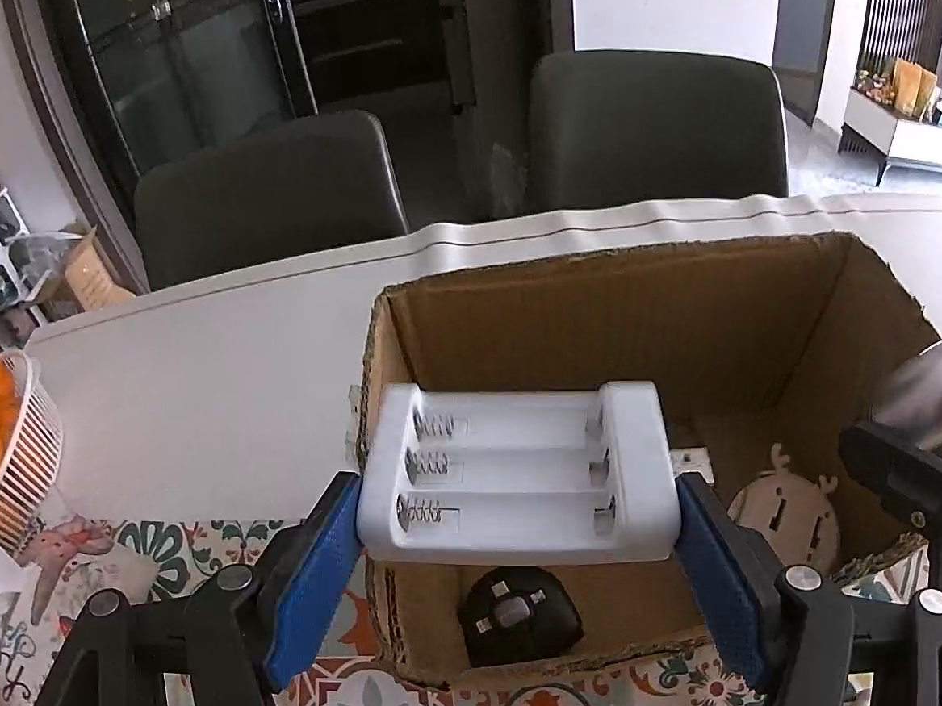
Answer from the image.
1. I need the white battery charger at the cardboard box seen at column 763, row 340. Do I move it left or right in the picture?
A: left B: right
B
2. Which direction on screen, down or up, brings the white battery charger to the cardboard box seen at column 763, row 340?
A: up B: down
A
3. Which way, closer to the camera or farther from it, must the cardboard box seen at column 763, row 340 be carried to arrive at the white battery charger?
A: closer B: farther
A
